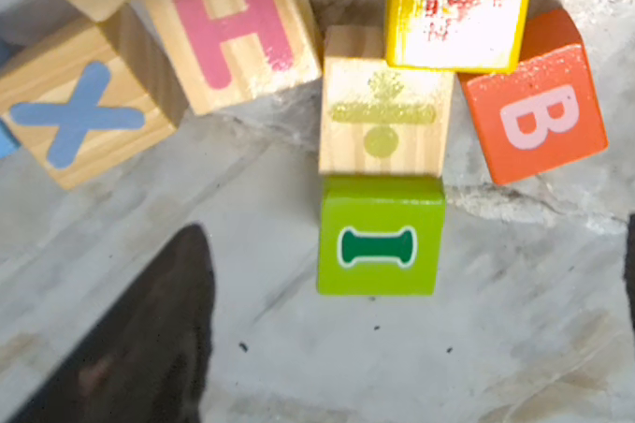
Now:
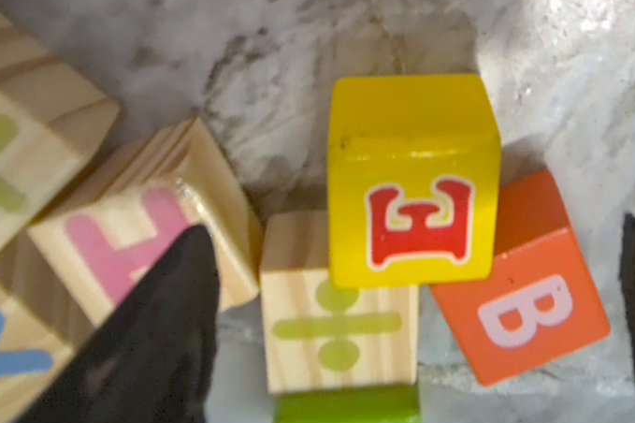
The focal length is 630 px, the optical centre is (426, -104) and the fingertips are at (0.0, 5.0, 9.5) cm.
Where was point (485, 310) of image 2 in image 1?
[507, 110]
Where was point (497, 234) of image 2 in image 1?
[522, 47]
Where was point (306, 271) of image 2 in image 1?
[362, 61]
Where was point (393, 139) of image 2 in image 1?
out of view
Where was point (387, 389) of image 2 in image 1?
[417, 178]
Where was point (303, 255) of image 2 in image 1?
[360, 50]
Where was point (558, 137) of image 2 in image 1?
out of view
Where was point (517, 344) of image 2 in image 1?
[530, 147]
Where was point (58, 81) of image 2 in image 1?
out of view
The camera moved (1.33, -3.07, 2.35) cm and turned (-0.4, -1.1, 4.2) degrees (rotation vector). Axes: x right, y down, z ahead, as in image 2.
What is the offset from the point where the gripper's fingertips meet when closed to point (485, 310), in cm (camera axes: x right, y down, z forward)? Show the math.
Match in image 1: (507, 110)
Lens distortion: small
Corrected for the turn = (507, 110) rotated by (0.4, 1.1, -4.2) degrees = (534, 99)
Parallax in y = 99 - 310 = -211 px
Pixels from centre = 99 - (-104) = 203 px
Depth = (focal length * move down - pixels from centre * move ahead) / parallax = (630 * (-3.07) - 203 * 2.35) / (-211) = (-1934.1 - 477.05) / (-211) = -2411.15 / (-211) = 11.4 cm
Right of the camera ~ 1.1 cm
Down from the camera ~ 7.0 cm
From the fingertips = (right, down, depth) - fingertips = (1.1, 7.0, 11.4) - (0.0, 5.0, 9.5) = (1.1, 2.0, 1.9) cm
Between the fingers? no
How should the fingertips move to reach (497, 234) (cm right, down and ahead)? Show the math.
Match in image 1: (522, 47)
Lens distortion: small
Corrected for the turn = (522, 47) rotated by (0.4, 1.1, -4.2) degrees = (545, 35)
Parallax in y = 35 - 234 = -199 px
Pixels from centre = 35 - (-104) = 139 px
Depth = (focal length * move down - pixels from centre * move ahead) / parallax = (630 * (-3.07) - 139 * 2.35) / (-199) = (-1934.1 - 326.65) / (-199) = -2260.75 / (-199) = 11.4 cm
Right of the camera ~ 1.3 cm
Down from the camera ~ 5.7 cm
From the fingertips = (right, down, depth) - fingertips = (1.3, 5.7, 11.4) - (0.0, 5.0, 9.5) = (1.3, 0.7, 1.9) cm
Between the fingers? maybe
